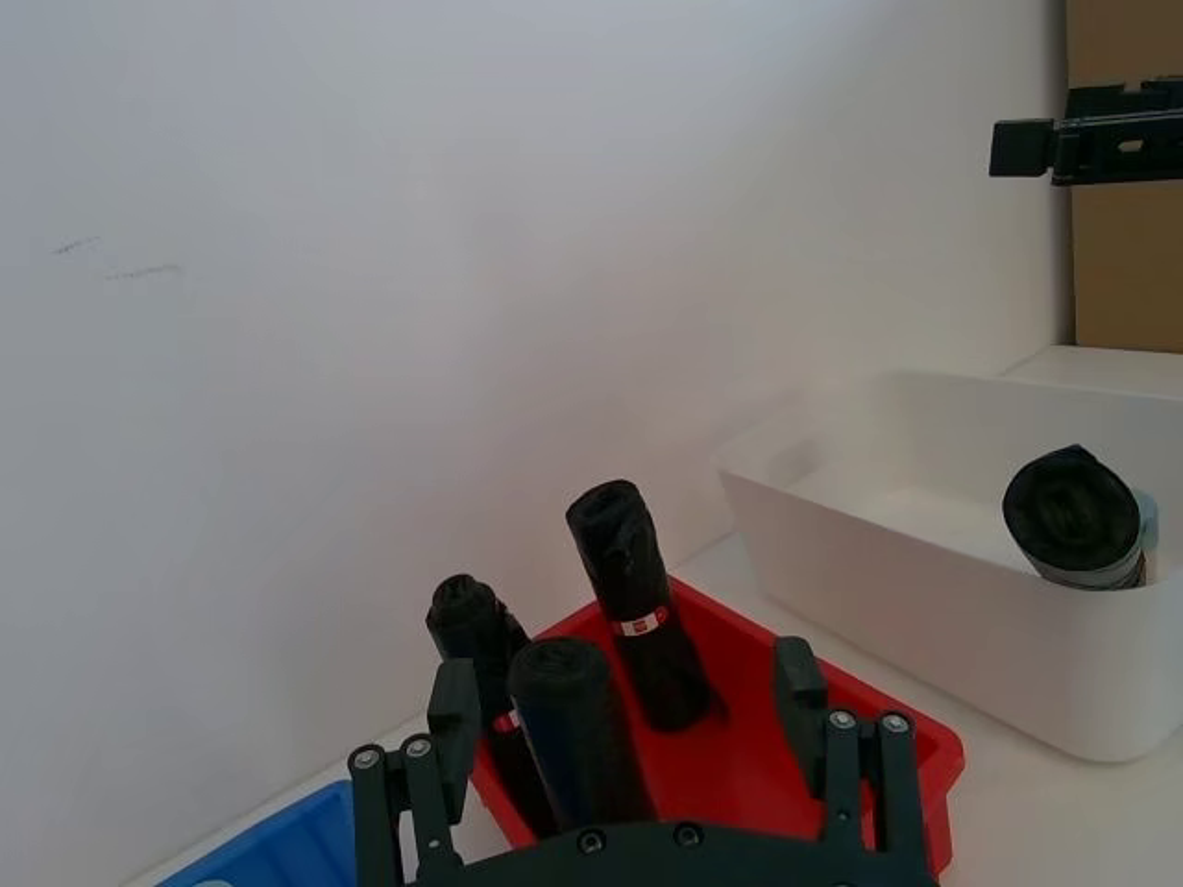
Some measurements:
<question>Give your best guess for how wide the black roll at pixel <610, 522> is. In millimetres, please. Leave out the unit.</question>
<answer>39</answer>
<question>Can you estimate how long the black roll at pixel <610, 522> is in millimetres? Leave out the unit.</question>
<answer>155</answer>
